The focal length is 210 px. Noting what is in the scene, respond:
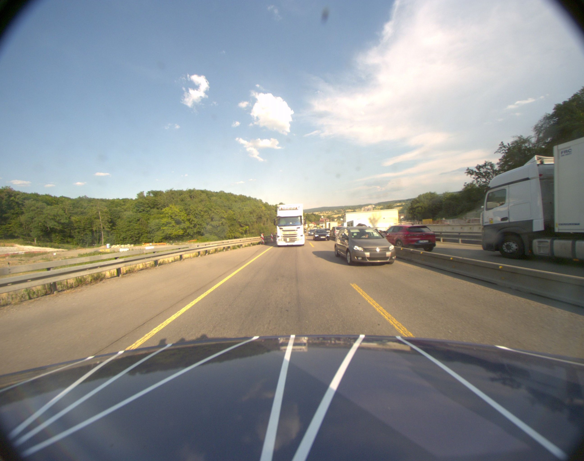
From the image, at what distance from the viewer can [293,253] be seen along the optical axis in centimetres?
1413

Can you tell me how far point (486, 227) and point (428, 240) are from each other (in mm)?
2475

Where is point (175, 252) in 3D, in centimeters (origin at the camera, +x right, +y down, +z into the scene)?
(-598, 102, 1039)

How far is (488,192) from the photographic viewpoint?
30.5 feet

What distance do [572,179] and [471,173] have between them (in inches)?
3832

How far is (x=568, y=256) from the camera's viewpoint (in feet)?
21.7

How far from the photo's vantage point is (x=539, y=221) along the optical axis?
7.35 meters

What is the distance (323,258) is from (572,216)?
865cm

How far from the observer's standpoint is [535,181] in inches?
294

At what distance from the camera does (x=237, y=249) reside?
18.3 m

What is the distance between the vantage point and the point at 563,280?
18.6 ft

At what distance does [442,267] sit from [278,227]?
12826 mm

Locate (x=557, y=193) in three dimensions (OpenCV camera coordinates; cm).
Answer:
(872, -128, 676)

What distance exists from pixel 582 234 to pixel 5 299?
49.2 feet

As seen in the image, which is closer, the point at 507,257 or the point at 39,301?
the point at 39,301

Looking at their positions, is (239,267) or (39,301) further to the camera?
(239,267)

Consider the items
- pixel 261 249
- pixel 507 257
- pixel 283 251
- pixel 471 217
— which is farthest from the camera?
pixel 471 217

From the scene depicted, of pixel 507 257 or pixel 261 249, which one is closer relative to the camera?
pixel 507 257

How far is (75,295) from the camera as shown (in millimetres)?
5639

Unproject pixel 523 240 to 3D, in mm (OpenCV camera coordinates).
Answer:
(8833, 281, 7845)

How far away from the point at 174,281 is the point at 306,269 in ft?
15.6

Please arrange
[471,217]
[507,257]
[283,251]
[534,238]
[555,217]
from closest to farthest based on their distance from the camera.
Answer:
[555,217] < [534,238] < [507,257] < [283,251] < [471,217]

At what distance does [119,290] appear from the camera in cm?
614
